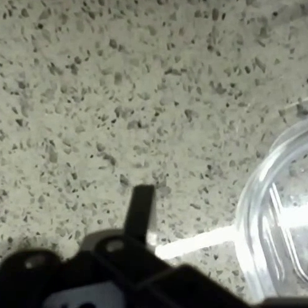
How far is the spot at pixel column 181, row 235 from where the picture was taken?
23.9 centimeters
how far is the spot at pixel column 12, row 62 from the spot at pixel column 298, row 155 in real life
14.6 centimeters
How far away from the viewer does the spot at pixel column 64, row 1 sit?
21.2 centimeters
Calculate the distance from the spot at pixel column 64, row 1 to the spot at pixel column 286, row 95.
11.2 centimeters
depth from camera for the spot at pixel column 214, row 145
22.3 centimeters
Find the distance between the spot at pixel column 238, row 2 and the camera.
20.4 centimeters
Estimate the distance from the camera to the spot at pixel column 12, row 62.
22.3 centimeters
